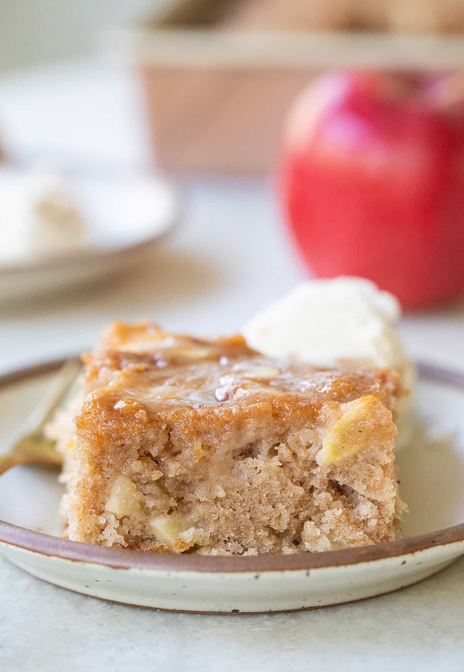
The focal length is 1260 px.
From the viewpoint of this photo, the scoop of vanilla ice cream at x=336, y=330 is 33.2 cm away.
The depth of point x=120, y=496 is 27.0 cm.
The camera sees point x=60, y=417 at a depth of 32.9 cm.
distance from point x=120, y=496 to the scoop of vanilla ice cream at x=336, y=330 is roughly 8.8 cm
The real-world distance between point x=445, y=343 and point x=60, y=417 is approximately 16.1 cm.
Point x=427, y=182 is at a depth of 43.9 cm.
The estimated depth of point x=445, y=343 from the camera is 43.7 cm.
